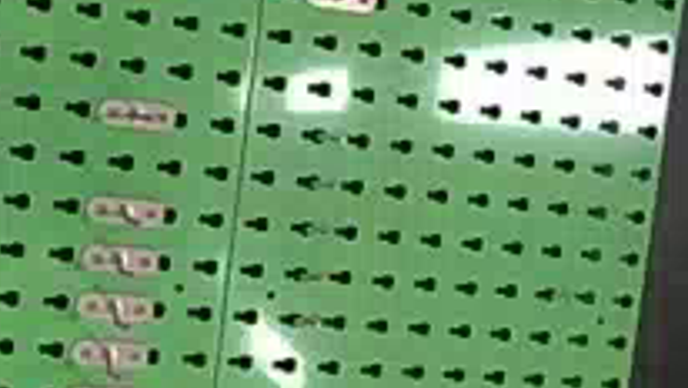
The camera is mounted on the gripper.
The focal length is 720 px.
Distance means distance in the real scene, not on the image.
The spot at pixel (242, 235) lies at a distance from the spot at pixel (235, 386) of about 0.16 metres.
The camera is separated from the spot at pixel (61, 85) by 0.68 metres.
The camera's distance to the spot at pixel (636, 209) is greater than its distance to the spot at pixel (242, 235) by 0.16 metres.
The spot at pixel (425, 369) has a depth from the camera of 0.85 metres.
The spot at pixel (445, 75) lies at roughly 0.82 metres from the camera.
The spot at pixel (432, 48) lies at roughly 0.81 metres from the camera.
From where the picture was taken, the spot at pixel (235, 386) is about 0.78 metres away.
